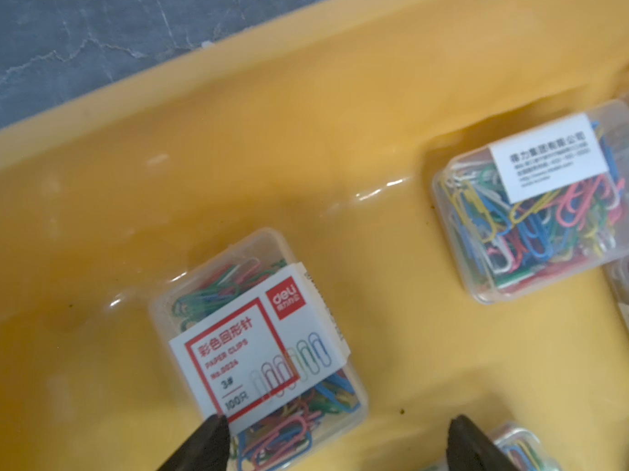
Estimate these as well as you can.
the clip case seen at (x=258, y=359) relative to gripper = left: 2.6 centimeters, up: 1.5 centimeters and forward: 1.1 centimeters
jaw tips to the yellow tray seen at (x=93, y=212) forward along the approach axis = 1.6 centimeters
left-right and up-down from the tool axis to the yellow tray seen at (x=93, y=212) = left: 6.6 centimeters and up: 6.0 centimeters
